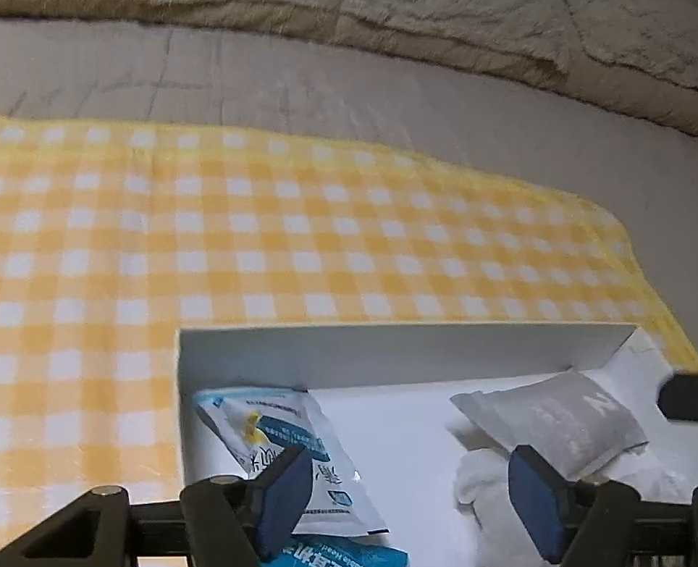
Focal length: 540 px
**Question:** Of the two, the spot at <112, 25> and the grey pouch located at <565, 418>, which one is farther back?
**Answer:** the spot at <112, 25>

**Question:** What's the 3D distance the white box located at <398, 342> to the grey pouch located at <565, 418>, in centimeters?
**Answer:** around 10.5 centimeters

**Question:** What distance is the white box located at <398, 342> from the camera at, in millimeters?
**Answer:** around 288 millimeters

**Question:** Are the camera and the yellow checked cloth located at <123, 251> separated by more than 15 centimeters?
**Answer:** yes

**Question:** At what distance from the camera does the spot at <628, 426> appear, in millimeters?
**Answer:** around 316 millimeters

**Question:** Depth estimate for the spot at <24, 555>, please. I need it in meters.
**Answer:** around 0.066 meters

